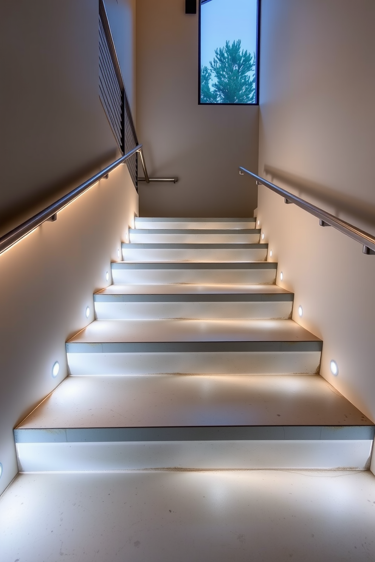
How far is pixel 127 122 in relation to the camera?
13.1 ft

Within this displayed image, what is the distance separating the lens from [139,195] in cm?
523

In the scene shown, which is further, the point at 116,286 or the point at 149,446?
the point at 116,286

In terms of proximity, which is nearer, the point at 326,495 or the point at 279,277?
the point at 326,495

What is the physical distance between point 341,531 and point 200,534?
20.0 inches

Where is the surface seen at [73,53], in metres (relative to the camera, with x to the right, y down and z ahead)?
(-0.71, -1.42, 1.98)

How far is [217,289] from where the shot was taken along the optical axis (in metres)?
2.75

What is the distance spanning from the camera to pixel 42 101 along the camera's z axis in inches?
61.7

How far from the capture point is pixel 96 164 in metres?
2.54

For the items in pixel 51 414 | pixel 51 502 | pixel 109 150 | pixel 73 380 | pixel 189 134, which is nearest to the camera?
pixel 51 502

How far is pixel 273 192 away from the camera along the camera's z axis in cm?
336

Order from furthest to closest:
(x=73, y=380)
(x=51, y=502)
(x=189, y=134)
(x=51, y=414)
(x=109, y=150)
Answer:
(x=189, y=134) > (x=109, y=150) > (x=73, y=380) > (x=51, y=414) > (x=51, y=502)

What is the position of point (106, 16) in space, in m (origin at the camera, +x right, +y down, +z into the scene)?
(-0.70, -2.27, 2.74)

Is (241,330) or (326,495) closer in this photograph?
(326,495)

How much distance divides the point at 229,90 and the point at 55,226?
4.65 meters

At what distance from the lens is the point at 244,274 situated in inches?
120

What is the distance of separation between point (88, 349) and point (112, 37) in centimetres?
293

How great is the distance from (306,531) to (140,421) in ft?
2.47

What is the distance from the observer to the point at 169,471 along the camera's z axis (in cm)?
143

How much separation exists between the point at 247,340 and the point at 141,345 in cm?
64

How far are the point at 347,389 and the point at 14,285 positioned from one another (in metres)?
1.70

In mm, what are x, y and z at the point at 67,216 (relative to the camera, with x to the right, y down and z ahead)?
(-748, -403, 1996)

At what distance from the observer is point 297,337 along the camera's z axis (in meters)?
2.04
